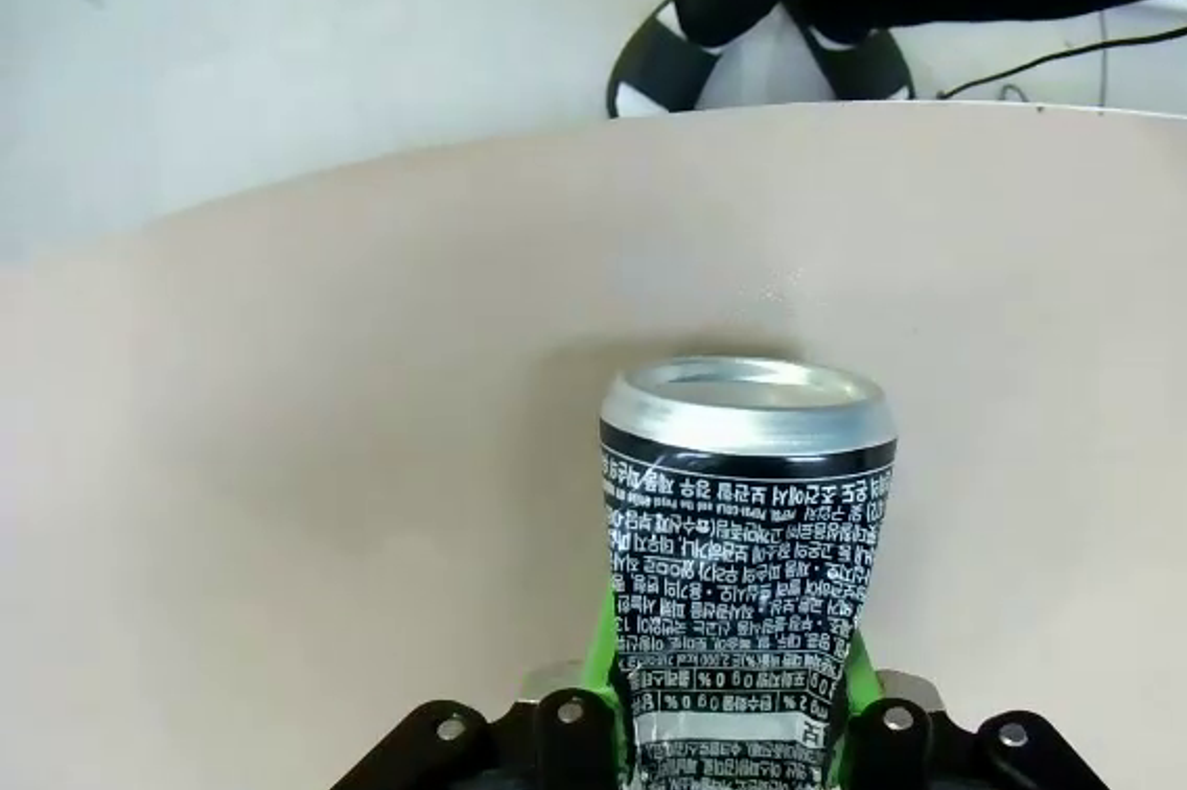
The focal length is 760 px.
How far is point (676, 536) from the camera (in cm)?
11.0
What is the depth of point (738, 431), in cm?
10.5
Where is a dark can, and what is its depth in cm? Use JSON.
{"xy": [745, 465], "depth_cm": 10.5}
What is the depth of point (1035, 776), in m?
0.090
